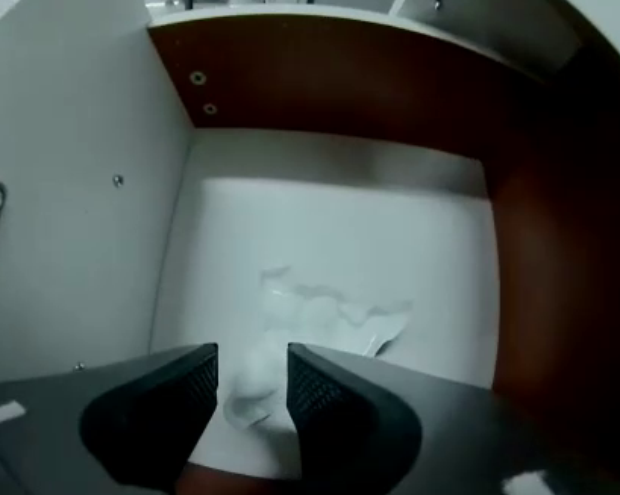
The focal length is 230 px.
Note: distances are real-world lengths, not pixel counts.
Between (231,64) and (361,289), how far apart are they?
0.570ft

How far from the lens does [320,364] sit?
0.080 metres

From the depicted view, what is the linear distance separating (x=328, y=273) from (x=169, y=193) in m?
0.130

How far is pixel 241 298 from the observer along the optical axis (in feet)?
0.489

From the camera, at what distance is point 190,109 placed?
147 millimetres

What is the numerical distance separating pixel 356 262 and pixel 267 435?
0.452 ft

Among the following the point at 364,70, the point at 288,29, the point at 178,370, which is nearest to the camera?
the point at 178,370

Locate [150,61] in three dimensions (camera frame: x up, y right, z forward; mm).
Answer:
(116, -91, 92)

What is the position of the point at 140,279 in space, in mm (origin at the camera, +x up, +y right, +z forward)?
(-22, -107, 119)

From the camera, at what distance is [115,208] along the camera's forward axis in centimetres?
9.0

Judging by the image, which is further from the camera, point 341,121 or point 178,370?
point 341,121

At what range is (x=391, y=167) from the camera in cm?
18.5

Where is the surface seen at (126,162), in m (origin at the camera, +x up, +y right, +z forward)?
(0.047, -0.097, 0.093)

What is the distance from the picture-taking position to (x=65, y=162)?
0.054 metres

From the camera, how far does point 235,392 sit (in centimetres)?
13.7

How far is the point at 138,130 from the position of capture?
9.8cm

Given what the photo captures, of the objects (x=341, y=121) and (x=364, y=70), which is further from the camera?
(x=341, y=121)

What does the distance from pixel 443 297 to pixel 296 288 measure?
11.4cm

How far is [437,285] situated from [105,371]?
0.202m

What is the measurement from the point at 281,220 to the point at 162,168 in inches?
3.66

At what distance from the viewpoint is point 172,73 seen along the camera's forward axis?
0.369 ft

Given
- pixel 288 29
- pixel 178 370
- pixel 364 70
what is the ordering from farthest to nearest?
1. pixel 364 70
2. pixel 288 29
3. pixel 178 370

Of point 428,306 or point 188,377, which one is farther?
point 428,306
